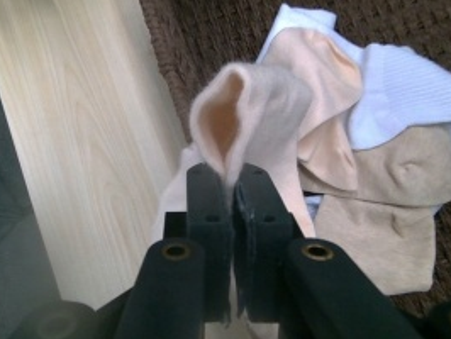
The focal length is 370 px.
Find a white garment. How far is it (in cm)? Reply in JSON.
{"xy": [417, 95], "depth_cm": 26.8}
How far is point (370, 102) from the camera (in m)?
0.280
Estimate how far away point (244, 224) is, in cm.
8.4
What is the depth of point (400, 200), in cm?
25.5
